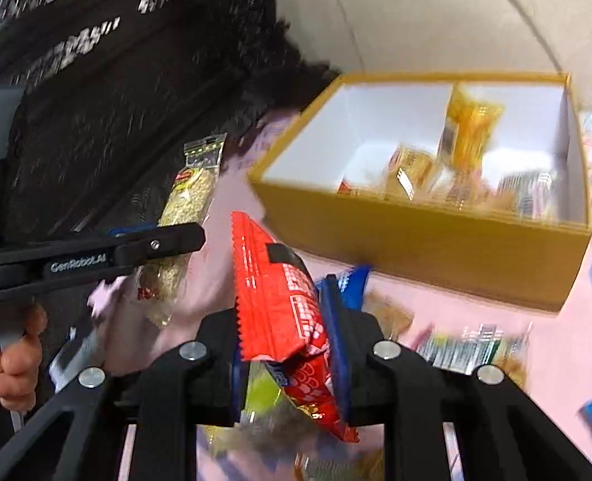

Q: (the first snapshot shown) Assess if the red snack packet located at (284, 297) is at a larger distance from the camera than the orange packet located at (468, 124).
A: No
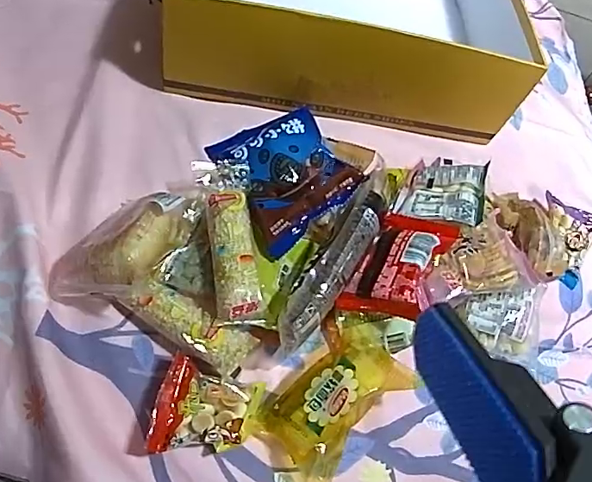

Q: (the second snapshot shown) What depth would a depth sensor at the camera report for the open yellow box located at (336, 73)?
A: Approximately 42.7 centimetres
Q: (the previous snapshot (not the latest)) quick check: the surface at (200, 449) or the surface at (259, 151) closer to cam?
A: The surface at (200, 449)
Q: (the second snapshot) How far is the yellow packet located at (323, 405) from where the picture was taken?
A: Approximately 34.3 centimetres
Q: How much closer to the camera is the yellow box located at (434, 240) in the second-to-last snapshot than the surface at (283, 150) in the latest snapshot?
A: 15.4 centimetres
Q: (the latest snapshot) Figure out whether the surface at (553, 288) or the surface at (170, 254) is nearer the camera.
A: The surface at (170, 254)
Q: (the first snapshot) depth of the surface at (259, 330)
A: Approximately 9.1 centimetres
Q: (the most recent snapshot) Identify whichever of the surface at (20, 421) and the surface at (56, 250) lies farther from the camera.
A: The surface at (56, 250)
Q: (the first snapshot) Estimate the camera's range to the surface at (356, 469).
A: Approximately 23.6 centimetres
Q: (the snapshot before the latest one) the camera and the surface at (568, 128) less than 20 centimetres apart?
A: No
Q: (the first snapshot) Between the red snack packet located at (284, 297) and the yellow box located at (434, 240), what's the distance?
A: Approximately 19.8 centimetres
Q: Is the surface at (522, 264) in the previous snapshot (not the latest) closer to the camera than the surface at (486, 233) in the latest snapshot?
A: Yes
